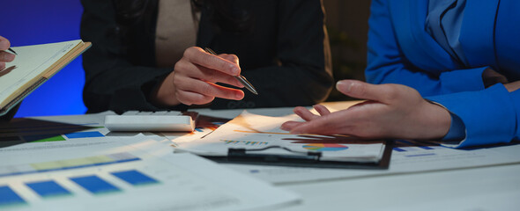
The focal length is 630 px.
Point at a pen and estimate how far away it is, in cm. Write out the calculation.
Location: (238, 76)
Opposite edges: (204, 47), (257, 94)
Apparent size = √((257 - 204)² + (94 - 47)²) = 71 px
Actual size ≈ 10.5 cm
Distance from the camera = focal length × actual size / apparent size = 630 × 10.5 / 71 = 93.2 cm
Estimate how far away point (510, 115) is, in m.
0.835
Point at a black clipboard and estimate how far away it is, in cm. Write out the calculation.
Location: (299, 159)
Opposite edges: (202, 156), (389, 161)
Apparent size = √((389 - 202)² + (161 - 156)²) = 187 px
Actual size ≈ 21.0 cm
Distance from the camera = focal length × actual size / apparent size = 630 × 21.0 / 187 = 70.7 cm
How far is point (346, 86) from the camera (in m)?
0.772
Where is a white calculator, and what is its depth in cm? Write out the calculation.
Location: (152, 121)
Opposite edges: (105, 122), (195, 120)
Apparent size = √((195 - 105)² + (122 - 120)²) = 90 px
Actual size ≈ 12.7 cm
Distance from the camera = focal length × actual size / apparent size = 630 × 12.7 / 90 = 88.9 cm
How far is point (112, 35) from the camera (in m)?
1.356
